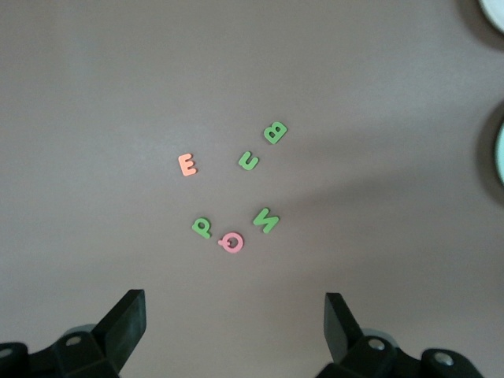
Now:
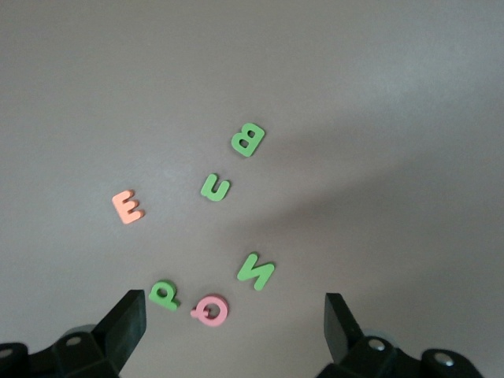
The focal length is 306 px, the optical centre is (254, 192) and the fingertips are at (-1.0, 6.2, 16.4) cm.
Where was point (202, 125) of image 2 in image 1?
[246, 118]
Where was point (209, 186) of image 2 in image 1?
[244, 159]
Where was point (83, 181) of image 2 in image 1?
[160, 143]
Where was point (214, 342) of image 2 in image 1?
[231, 264]
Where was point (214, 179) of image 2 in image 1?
[248, 155]
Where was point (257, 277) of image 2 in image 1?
[266, 224]
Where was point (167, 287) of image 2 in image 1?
[205, 222]
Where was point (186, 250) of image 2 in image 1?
[221, 200]
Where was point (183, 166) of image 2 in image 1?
[229, 143]
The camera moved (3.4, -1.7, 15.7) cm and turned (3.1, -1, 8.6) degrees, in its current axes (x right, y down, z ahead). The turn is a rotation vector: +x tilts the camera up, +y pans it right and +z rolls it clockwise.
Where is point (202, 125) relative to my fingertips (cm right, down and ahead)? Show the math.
Match in image 1: (246, 118)
Lens distortion: small
Corrected for the turn = (246, 118) rotated by (-3.1, 1, -8.6) degrees = (242, 137)
Disparity in x = 242 - 202 = 40 px
Pixels from centre = 242 - 254 = -12 px
Depth = (focal length · move right - pixels from centre · move ahead) / disparity = (306 · 3.4 - (-12) · 15.7) / 40 = (1040.4 - (-188.4)) / 40 = 1228.8 / 40 = 30.7 cm
Right of the camera = (x - centre x) · depth / focal length = (202 - 254) · 30.7 / 306 = -5.2 cm
Down from the camera = (y - centre y) · depth / focal length = (125 - 192) · 30.7 / 306 = -6.7 cm
From the fingertips = (right, down, depth) - fingertips = (-5.2, -6.7, 30.7) - (-1.0, 6.2, 16.4) = (-4.2, -12.9, 14.3) cm
Between the fingers? no
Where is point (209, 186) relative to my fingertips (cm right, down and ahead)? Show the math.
Match in image 1: (244, 159)
Lens distortion: small
Corrected for the turn = (244, 159) rotated by (-3.1, 1, -8.6) degrees = (246, 177)
Disparity in x = 246 - 209 = 37 px
Pixels from centre = 246 - 254 = -8 px
Depth = (focal length · move right - pixels from centre · move ahead) / disparity = (306 · 3.4 - (-8) · 15.7) / 37 = (1040.4 - (-125.6)) / 37 = 1166 / 37 = 31.5 cm
Right of the camera = (x - centre x) · depth / focal length = (209 - 254) · 31.5 / 306 = -4.6 cm
Down from the camera = (y - centre y) · depth / focal length = (186 - 192) · 31.5 / 306 = -0.6 cm
From the fingertips = (right, down, depth) - fingertips = (-4.6, -0.6, 31.5) - (-1.0, 6.2, 16.4) = (-3.6, -6.8, 15.1) cm
Between the fingers? no
